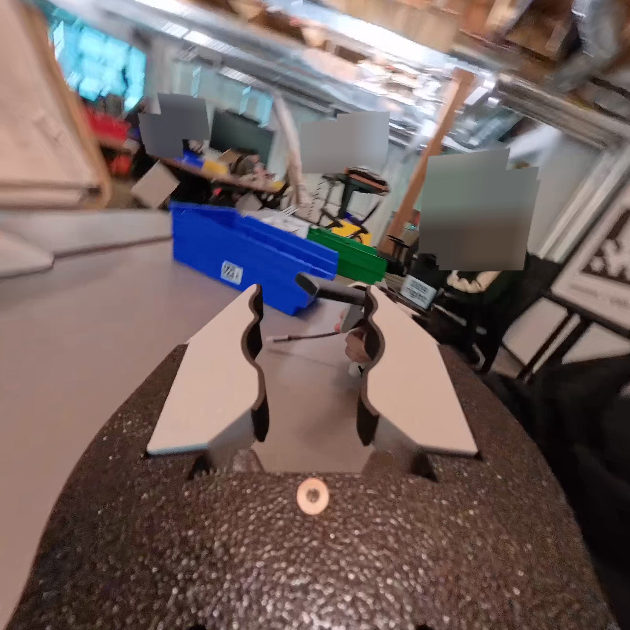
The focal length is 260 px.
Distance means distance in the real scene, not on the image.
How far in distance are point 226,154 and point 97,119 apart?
1.910m

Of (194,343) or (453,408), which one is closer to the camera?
(453,408)

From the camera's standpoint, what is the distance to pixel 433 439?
6.4cm

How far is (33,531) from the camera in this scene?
0.465 ft

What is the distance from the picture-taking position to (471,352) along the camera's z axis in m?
1.331

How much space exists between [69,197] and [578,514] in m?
0.636

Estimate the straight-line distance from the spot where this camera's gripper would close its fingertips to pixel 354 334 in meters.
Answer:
0.175

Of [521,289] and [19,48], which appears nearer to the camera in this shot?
[19,48]

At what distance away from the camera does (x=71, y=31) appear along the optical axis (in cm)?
452.7

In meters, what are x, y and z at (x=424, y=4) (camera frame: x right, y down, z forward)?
(1.197, -3.400, 2.891)

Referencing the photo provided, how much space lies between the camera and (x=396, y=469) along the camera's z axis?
0.198 feet

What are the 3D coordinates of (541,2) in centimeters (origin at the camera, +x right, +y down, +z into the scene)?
(231.9, -320.3, 270.6)

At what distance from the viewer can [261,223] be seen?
0.635 meters

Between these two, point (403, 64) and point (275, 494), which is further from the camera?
point (403, 64)

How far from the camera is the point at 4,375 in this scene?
20.8cm

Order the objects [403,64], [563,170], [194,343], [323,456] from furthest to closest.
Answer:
[403,64]
[563,170]
[323,456]
[194,343]

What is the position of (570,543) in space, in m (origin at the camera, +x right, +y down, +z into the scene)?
(0.046, 0.041, 0.047)

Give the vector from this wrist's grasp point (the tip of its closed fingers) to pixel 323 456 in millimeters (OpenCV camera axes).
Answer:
(8, 146, 93)

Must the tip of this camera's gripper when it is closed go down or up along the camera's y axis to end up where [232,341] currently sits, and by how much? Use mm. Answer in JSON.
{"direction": "down", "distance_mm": 24}

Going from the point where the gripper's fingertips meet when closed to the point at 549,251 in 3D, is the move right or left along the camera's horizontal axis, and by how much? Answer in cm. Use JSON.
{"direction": "right", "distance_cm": 292.3}

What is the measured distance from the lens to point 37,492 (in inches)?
6.13

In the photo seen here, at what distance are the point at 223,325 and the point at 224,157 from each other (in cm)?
396.7

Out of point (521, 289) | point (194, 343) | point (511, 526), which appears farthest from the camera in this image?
point (521, 289)

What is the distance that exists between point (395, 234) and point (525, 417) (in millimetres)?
3955

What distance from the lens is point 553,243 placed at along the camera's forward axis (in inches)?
128.47

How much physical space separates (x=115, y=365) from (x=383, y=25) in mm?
4090

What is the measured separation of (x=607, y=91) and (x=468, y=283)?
3.604 m
